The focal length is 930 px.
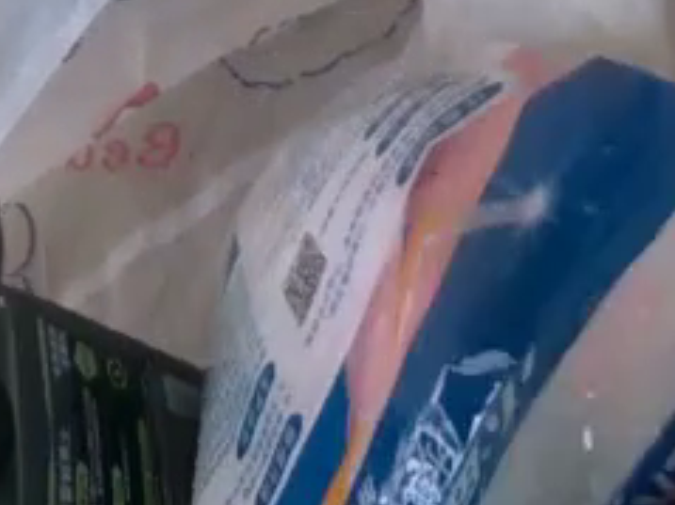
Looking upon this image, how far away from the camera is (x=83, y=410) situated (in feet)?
0.635

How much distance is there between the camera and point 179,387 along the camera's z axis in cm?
22.7

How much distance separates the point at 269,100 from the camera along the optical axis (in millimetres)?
274

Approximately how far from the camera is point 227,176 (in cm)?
27.4

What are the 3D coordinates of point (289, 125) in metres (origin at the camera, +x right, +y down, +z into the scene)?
(-0.015, -0.037, 0.271)

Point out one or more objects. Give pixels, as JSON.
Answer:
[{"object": "pouch", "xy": [552, 416]}]

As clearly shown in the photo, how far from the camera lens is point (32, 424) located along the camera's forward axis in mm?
179

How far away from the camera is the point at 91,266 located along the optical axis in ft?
0.901

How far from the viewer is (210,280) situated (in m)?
0.261

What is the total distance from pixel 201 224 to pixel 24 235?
0.062m

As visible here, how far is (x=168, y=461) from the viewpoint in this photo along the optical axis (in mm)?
214

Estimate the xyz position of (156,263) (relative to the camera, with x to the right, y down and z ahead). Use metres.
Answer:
(-0.054, 0.003, 0.268)

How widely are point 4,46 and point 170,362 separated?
0.289ft
